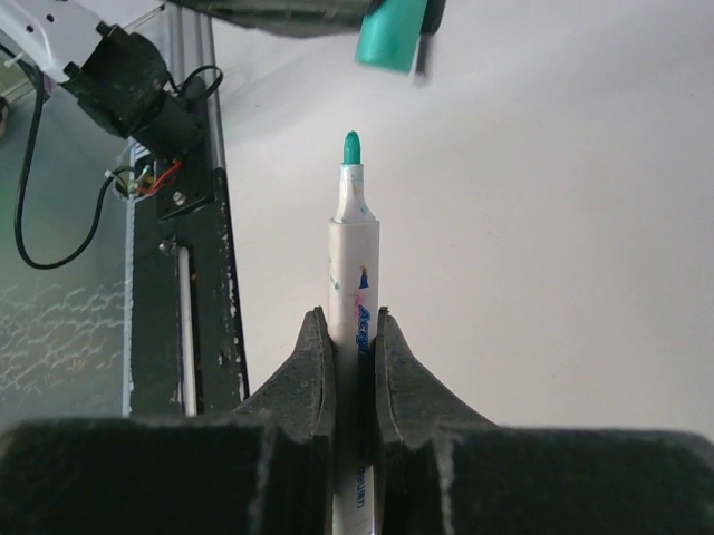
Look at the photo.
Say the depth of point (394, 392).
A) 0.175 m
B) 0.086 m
B)
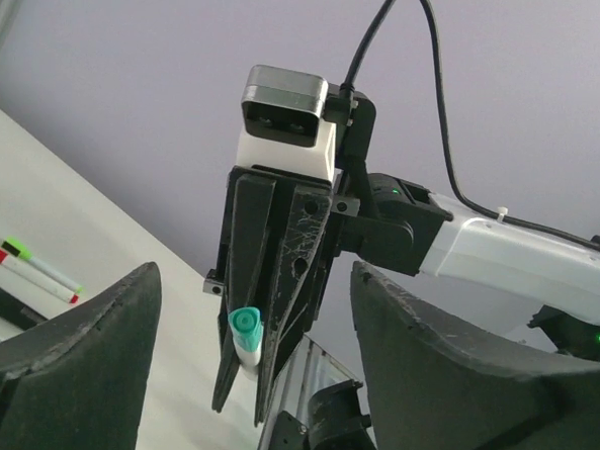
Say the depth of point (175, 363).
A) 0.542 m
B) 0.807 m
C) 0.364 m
A)
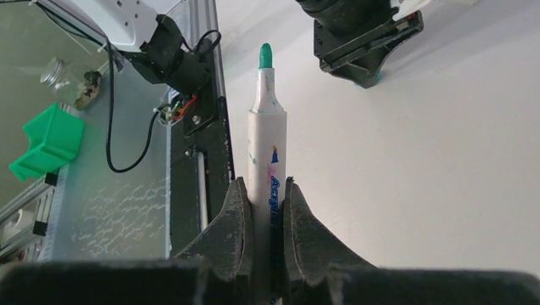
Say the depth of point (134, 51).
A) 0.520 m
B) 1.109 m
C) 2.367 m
A)
